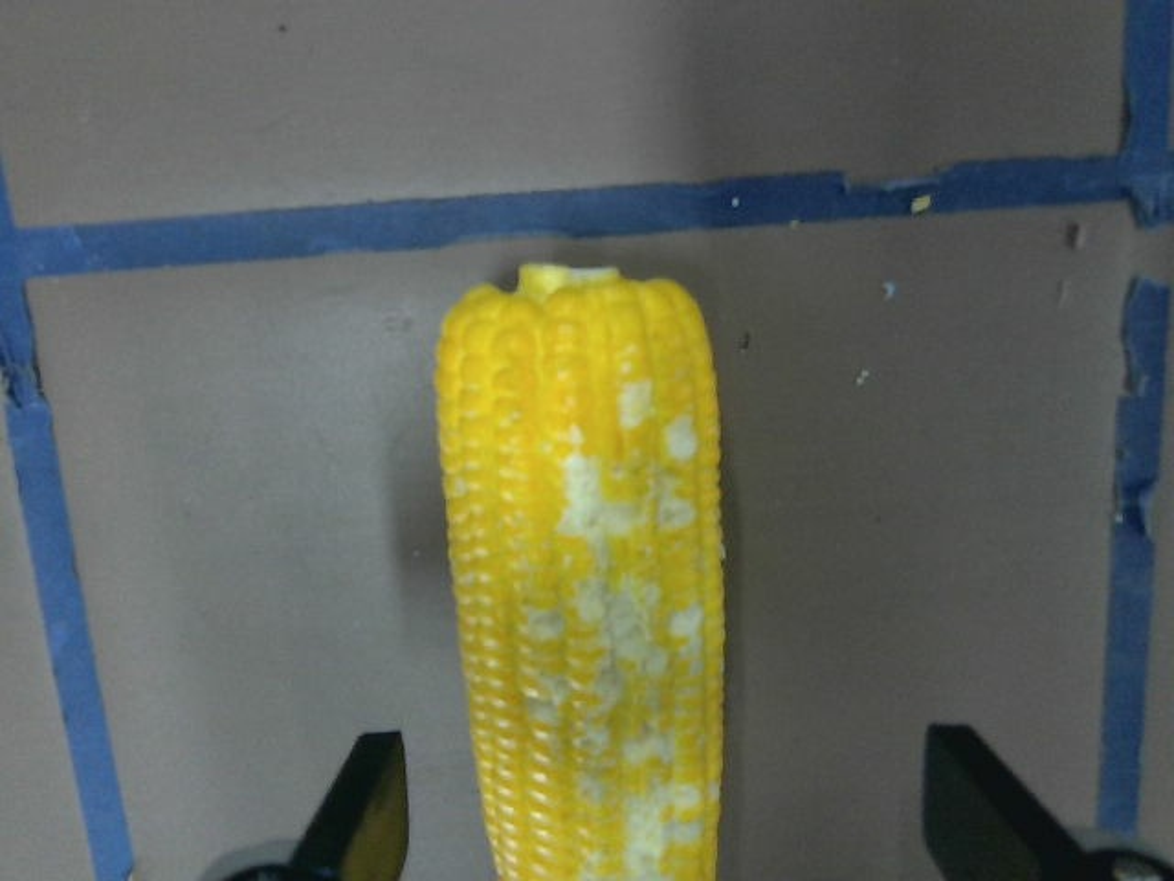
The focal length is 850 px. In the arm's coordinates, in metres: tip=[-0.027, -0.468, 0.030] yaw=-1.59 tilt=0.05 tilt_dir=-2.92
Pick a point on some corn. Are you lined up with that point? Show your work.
Corn: at (576, 395)
Spot straight below the gripper: (658, 749)
Offset right in the picture ≈ -0.014 m
Offset up in the picture ≈ 0.068 m
Picture right, in the arm's axes = (cos(yaw), sin(yaw)) = (cos(-1.59), sin(-1.59)) = (-0.019, -1.000)
Picture up, in the arm's axes = (-sin(yaw), cos(yaw)) = (1.000, -0.019)
Move = offset right × picture right + offset up × picture up = -0.014 × (-0.019, -1.000) + 0.068 × (1.000, -0.019) = (0.068, 0.013) m
Target = tip + move = (-0.027, -0.468) + (0.068, 0.013) = (0.041, -0.455) m
Distance to move = √(0.068² + 0.013²) = 0.069 m
Lined up (within 0.02 m)? 0.069 ≥ 0.02, so no
